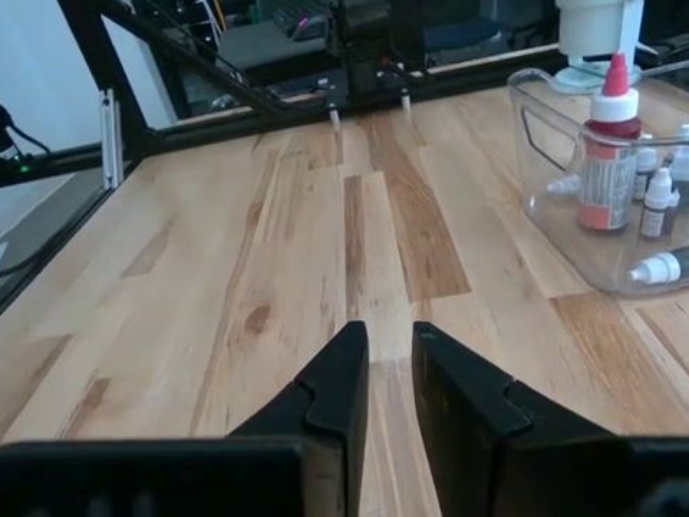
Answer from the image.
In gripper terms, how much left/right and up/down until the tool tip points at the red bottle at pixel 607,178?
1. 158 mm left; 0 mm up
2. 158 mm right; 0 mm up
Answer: 2
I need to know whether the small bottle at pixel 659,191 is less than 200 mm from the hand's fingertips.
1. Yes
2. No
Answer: 2
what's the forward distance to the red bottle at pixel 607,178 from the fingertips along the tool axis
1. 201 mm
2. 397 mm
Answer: 1
